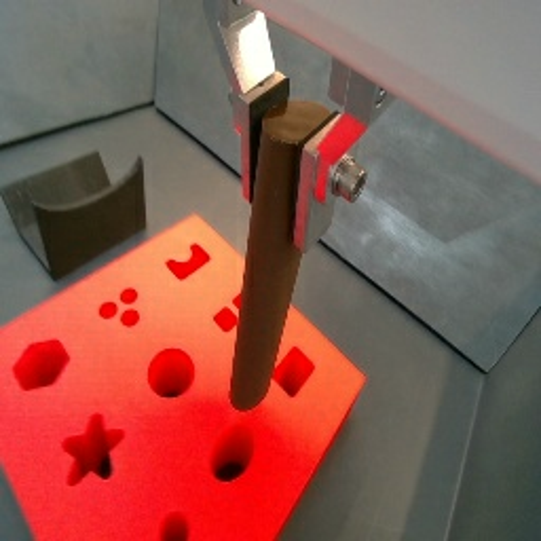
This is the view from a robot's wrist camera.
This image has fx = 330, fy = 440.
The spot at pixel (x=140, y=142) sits 55 centimeters from the camera.
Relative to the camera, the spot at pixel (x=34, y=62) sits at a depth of 50 centimeters.
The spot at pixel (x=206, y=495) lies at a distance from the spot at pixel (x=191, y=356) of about 9 centimeters.
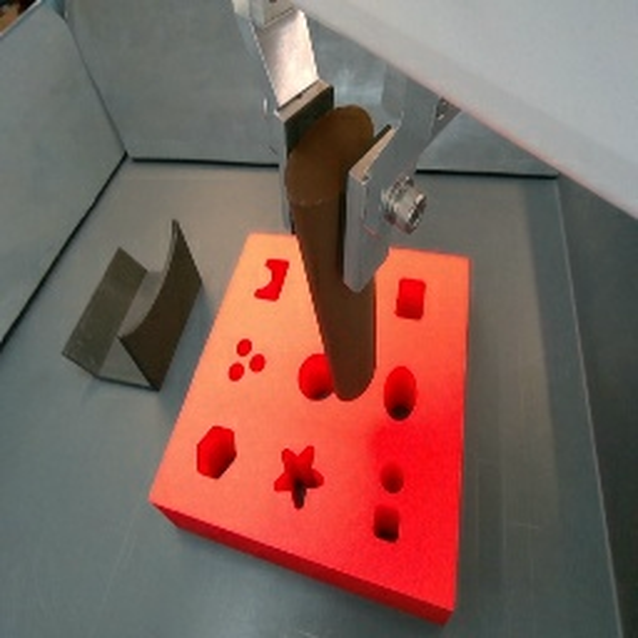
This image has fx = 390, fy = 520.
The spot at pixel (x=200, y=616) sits 30 centimeters from the camera.
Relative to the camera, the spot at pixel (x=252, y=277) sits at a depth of 40 centimeters.
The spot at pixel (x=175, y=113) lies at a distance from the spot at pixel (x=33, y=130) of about 20 centimeters.
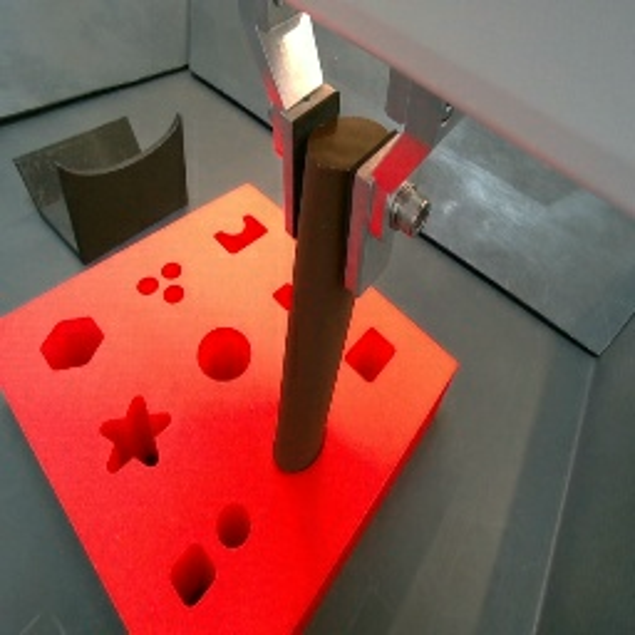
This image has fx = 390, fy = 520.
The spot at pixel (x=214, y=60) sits 59 centimeters from the camera.
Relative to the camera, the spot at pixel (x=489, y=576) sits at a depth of 25 centimeters.
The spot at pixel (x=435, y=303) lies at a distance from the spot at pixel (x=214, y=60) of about 44 centimeters.
